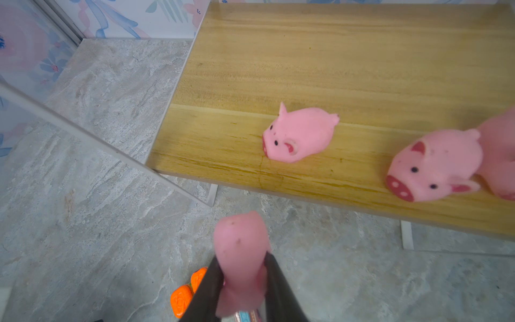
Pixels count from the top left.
Operator: Is the small pink rubber pig at (297,135)'s width bigger than 1.9cm? (Y/N)
Robot: Y
